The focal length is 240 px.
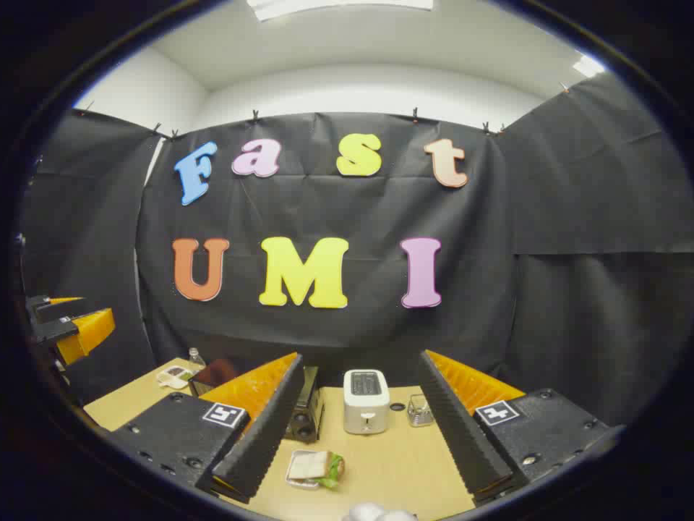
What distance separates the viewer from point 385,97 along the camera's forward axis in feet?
3.129

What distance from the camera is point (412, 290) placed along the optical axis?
857mm

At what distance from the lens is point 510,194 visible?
0.852 metres

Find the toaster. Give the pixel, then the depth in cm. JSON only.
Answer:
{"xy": [366, 400], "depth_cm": 48.5}

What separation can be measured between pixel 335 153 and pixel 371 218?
36.7 centimetres

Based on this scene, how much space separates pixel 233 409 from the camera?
0.067m

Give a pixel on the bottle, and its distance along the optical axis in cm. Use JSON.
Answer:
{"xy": [196, 357], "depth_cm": 61.6}

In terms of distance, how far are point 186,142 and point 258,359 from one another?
1.327 m

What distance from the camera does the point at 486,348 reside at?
2.737 ft

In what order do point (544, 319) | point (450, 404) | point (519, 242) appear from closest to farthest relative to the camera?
point (450, 404) → point (544, 319) → point (519, 242)

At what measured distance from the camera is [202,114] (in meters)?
0.966

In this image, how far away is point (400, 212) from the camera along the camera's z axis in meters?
0.882

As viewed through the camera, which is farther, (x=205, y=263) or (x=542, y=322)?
(x=205, y=263)

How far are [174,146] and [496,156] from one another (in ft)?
5.678

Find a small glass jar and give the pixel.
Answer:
[420,409]

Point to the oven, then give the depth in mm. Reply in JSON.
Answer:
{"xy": [304, 414], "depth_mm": 415}

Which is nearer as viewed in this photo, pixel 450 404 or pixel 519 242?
pixel 450 404

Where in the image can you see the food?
(314, 467)

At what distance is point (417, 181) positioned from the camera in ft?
2.902

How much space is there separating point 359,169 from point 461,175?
0.451 m

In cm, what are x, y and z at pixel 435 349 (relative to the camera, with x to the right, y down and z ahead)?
(36.5, 41.4, 85.2)

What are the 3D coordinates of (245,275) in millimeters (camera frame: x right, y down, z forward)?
(-416, 67, 893)
